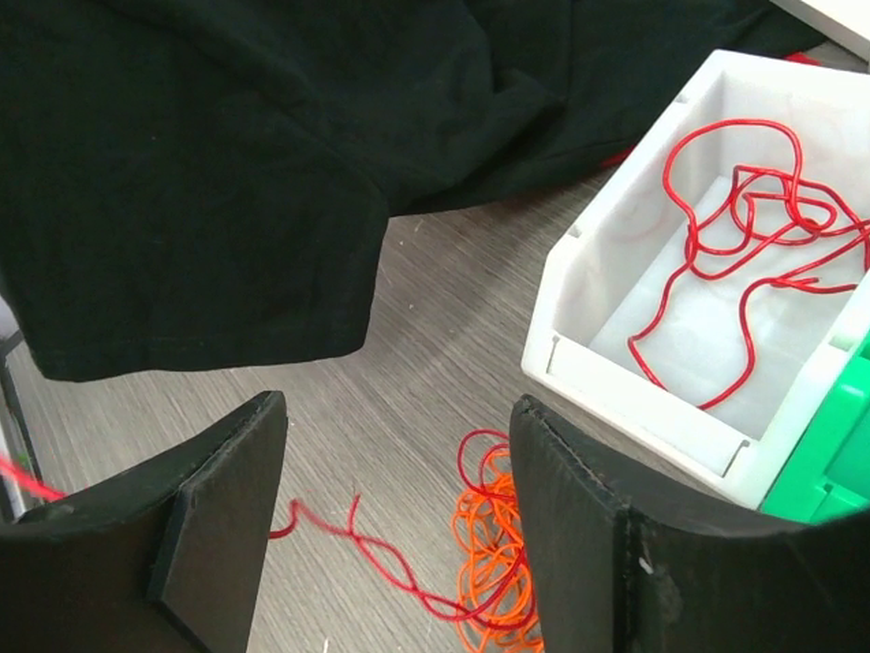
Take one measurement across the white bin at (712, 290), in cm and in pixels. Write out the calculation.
Actual span: about 18.5 cm
Edges: (621, 429), (855, 74)
Span in pixels = sqrt((855 - 621)^2 + (429 - 74)^2) = 425 px
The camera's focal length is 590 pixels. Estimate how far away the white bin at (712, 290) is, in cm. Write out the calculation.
Distance = focal length * actual span / span in pixels = 590 * 18.5 / 425 = 25.7 cm
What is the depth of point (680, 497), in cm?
8.1
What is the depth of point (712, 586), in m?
0.05
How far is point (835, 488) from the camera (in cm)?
21.3
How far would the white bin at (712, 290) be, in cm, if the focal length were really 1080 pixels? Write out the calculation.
Distance = focal length * actual span / span in pixels = 1080 * 18.5 / 425 = 47.0 cm
